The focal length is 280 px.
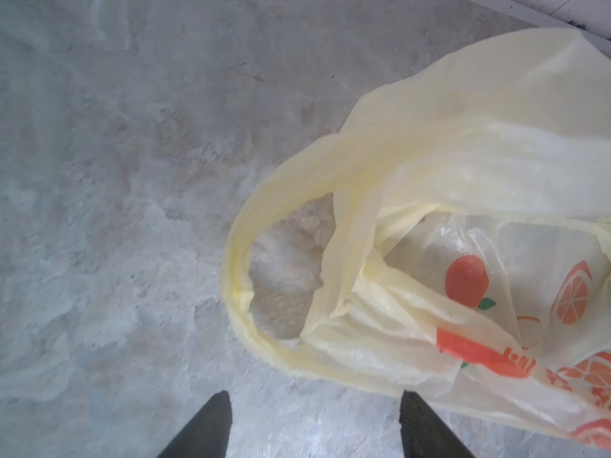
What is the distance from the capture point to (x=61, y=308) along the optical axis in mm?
170

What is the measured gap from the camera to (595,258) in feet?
0.802

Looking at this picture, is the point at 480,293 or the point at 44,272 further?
the point at 480,293

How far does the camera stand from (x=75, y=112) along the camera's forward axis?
6.68 inches

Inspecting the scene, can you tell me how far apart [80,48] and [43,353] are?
167 mm

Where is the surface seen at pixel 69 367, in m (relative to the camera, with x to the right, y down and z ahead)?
(-0.141, 0.078, 0.171)

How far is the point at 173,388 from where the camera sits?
182mm

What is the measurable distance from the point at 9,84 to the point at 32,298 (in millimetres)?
112

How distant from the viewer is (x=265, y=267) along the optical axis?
0.628 ft

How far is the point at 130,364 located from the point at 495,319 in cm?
27.9

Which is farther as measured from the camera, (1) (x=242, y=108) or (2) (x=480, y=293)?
(2) (x=480, y=293)

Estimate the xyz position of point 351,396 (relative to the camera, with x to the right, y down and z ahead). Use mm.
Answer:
(35, 120, 205)

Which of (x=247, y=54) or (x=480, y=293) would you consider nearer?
(x=247, y=54)

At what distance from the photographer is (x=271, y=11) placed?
0.189m

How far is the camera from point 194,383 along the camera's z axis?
0.603 ft

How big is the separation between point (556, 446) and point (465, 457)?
1.038ft

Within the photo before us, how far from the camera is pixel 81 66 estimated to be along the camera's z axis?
170mm

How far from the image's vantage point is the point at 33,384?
16.7 centimetres

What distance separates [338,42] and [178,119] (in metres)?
0.120

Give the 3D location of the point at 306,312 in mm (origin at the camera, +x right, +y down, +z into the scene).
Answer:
(1, 57, 198)

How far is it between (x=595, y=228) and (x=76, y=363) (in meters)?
0.420
